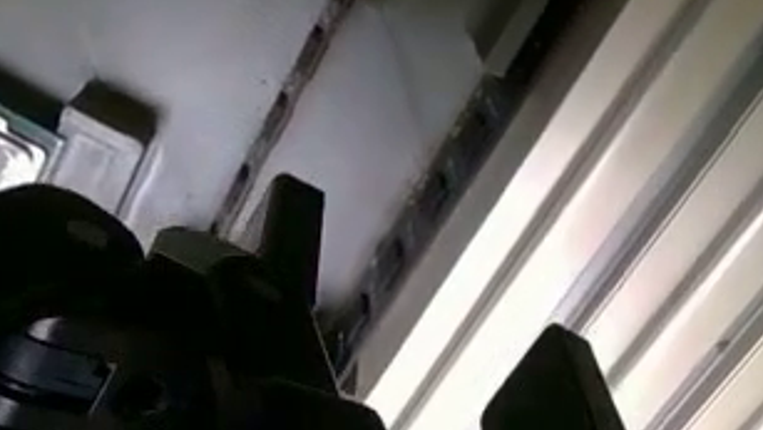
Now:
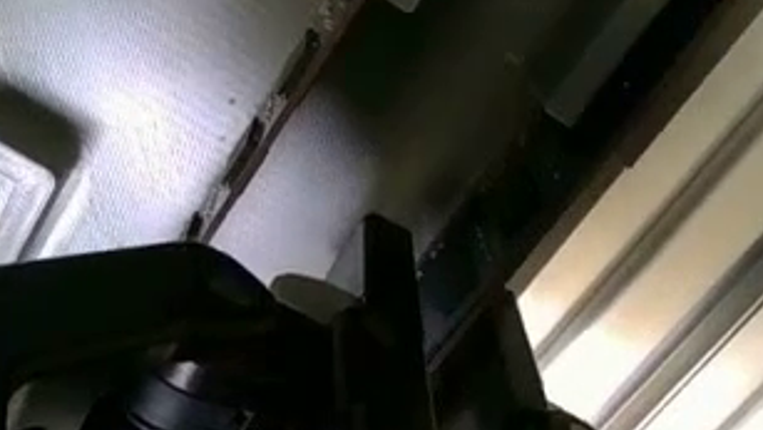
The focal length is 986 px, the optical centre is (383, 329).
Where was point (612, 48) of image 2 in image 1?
[525, 21]
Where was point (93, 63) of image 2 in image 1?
[163, 62]
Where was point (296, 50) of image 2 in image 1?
[307, 41]
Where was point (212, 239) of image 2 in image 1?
[256, 185]
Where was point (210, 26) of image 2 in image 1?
[244, 28]
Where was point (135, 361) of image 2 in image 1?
on the gripper
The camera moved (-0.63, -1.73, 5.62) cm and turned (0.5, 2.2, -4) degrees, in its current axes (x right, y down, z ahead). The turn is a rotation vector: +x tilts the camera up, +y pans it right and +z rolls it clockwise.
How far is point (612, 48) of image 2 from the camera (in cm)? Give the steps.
In image 1: (525, 21)
Lens distortion: small
Corrected for the turn = (525, 21) rotated by (-0.5, -2.2, 4) degrees = (507, 41)
Parallax in x = 507 - 612 = -105 px
Pixels from centre = 507 - 383 = 124 px
Depth = (focal length * move right - pixels from centre * move ahead) / parallax = (986 * (-0.63) - 124 * 5.62) / (-105) = (-621.18 - 696.88) / (-105) = -1318.06 / (-105) = 12.6 cm
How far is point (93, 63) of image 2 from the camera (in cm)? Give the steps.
In image 1: (163, 62)
Lens distortion: small
Corrected for the turn = (163, 62) rotated by (-0.5, -2.2, 4) degrees = (143, 53)
Parallax in x = 143 - 93 = 50 px
Pixels from centre = 143 - 383 = -240 px
Depth = (focal length * move right - pixels from centre * move ahead) / parallax = (986 * (-0.63) - (-240) * 5.62) / 50 = (-621.18 - (-1348.8)) / 50 = 727.62 / 50 = 14.6 cm
